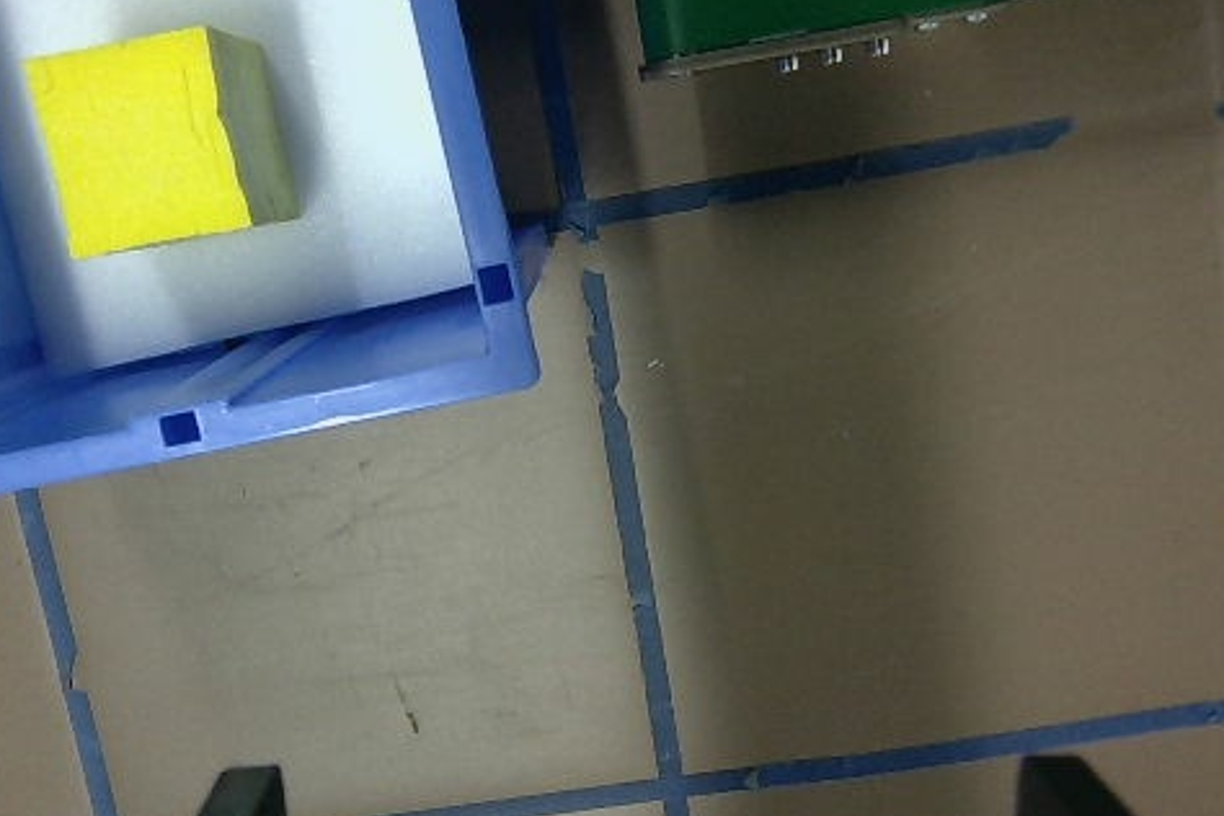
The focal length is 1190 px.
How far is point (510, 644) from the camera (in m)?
0.491
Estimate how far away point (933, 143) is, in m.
0.443
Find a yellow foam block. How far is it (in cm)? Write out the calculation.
Location: (161, 127)
Endpoints: (49, 161), (274, 116)
Apparent span = √((274 − 49)² + (161 − 116)²) = 229 px
True span ≈ 7.4 cm
Distance = focal length × true span ÷ apparent span = 1190 × 7.4 ÷ 229 = 38.5 cm
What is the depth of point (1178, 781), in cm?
48.5
